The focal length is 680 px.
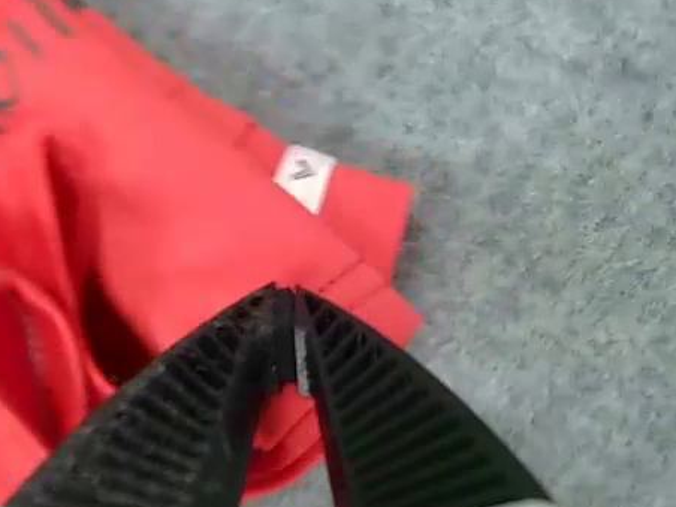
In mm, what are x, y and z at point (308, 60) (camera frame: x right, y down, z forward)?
(-7, -46, 159)

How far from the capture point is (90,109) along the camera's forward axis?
0.130 m

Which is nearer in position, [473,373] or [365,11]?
[365,11]

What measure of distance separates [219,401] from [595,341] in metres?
0.122

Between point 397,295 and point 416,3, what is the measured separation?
2.71 inches

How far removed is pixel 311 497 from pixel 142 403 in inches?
3.96

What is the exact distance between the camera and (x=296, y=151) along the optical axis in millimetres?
142

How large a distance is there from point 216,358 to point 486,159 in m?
0.090

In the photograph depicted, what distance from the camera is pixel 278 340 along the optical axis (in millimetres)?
127

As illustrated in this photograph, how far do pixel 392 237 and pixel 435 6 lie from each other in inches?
2.26

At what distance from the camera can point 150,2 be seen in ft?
0.497

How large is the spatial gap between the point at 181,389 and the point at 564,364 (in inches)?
4.72

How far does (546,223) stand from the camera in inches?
6.92

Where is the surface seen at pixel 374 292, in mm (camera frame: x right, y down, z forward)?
(8, 8, 145)

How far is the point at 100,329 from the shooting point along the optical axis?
0.151 metres

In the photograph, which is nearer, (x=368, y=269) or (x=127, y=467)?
(x=127, y=467)

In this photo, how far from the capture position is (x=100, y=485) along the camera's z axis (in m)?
0.086

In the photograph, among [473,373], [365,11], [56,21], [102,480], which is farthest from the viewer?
[473,373]

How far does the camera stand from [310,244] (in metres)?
0.141

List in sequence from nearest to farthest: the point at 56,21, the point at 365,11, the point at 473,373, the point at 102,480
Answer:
1. the point at 102,480
2. the point at 56,21
3. the point at 365,11
4. the point at 473,373

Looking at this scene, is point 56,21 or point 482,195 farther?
point 482,195

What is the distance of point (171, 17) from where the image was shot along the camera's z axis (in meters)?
0.153

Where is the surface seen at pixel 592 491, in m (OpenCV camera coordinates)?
(0.072, 0.067, 0.199)
